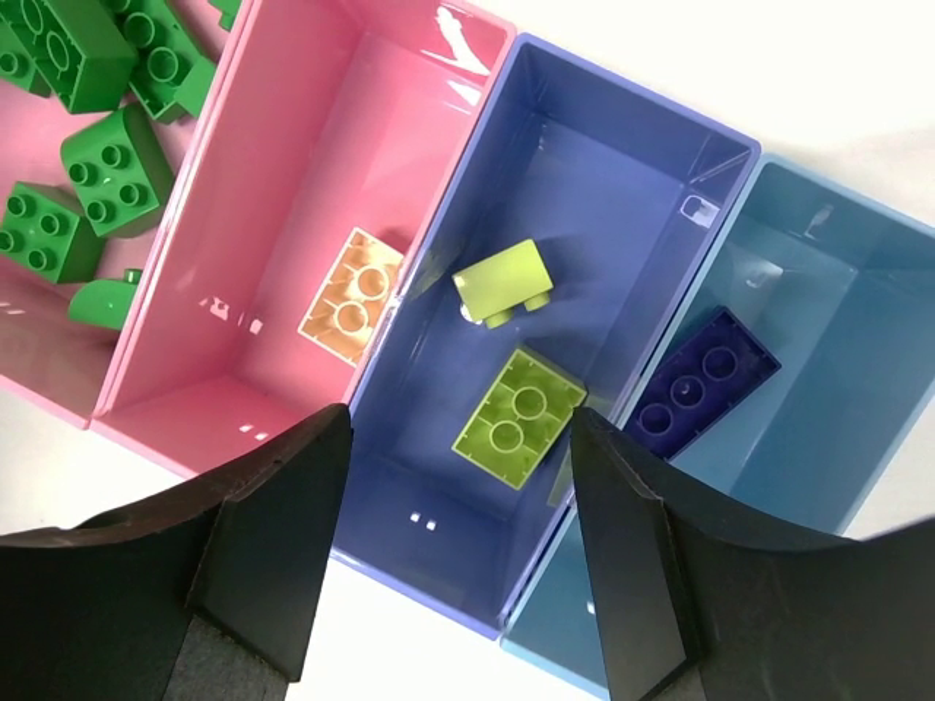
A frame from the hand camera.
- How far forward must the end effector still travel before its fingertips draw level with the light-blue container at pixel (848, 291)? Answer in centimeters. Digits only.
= 7.6
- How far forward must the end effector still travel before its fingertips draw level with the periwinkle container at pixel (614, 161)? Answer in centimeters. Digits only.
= 11.8
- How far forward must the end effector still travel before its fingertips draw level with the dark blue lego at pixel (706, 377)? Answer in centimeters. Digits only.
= 5.1
